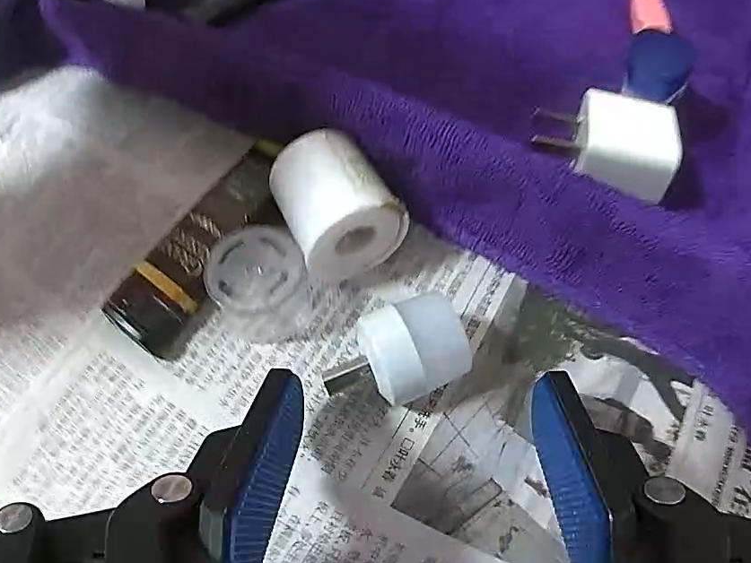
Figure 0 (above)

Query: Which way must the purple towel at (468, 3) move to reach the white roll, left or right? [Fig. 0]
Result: Left.
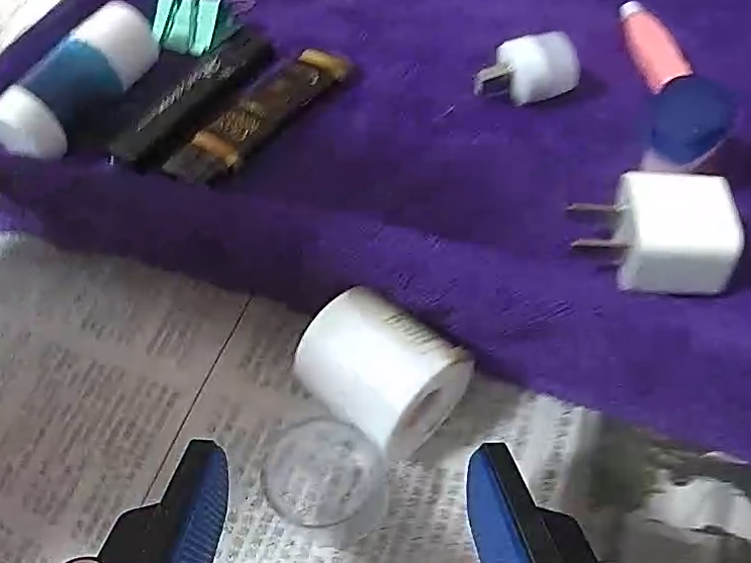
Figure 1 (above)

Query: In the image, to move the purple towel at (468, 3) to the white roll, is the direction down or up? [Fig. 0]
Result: Down.
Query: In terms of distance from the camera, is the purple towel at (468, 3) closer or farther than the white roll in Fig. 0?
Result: Farther.
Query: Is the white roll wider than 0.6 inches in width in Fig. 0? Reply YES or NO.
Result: YES.
